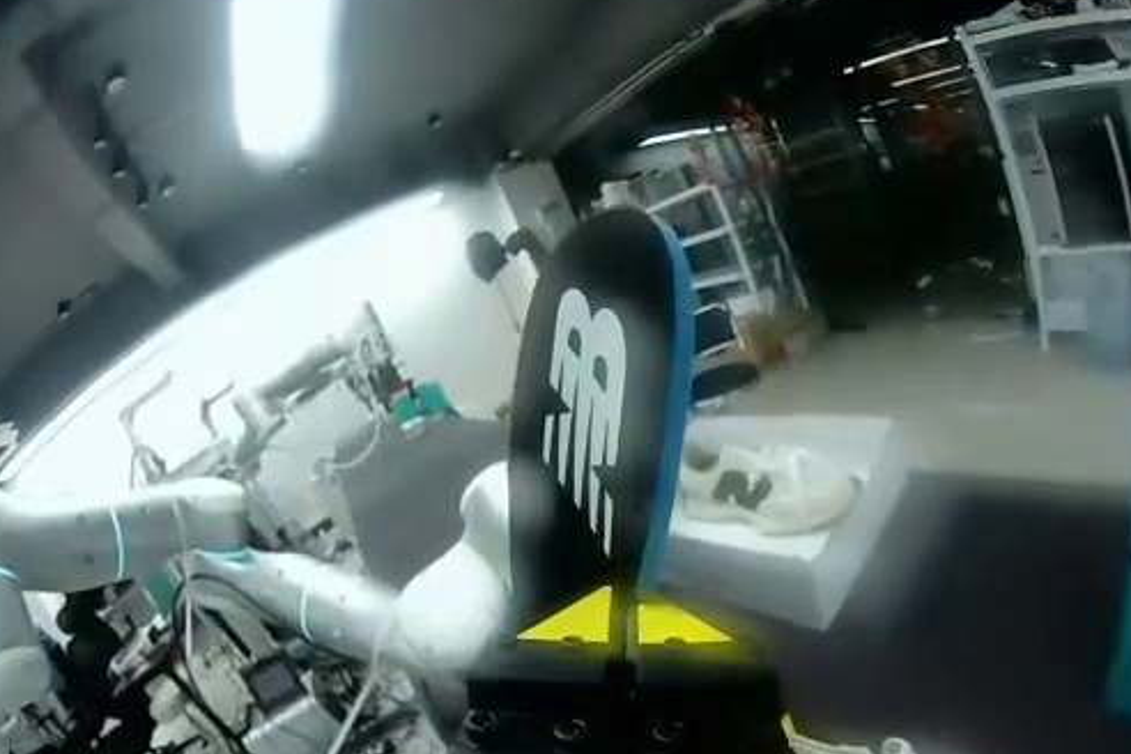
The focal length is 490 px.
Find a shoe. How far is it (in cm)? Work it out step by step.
Location: (771, 488)
Endpoints: (767, 534), (769, 449)
Size in pixels = sqrt((769 - 767)**2 + (534 - 449)**2) = 85 px
True size ~ 11.7 cm
Depth = focal length * true size / size in pixels = 490 * 11.7 / 85 = 67.4 cm
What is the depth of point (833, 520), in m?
0.576
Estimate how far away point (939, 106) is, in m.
2.703
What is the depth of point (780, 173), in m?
3.287
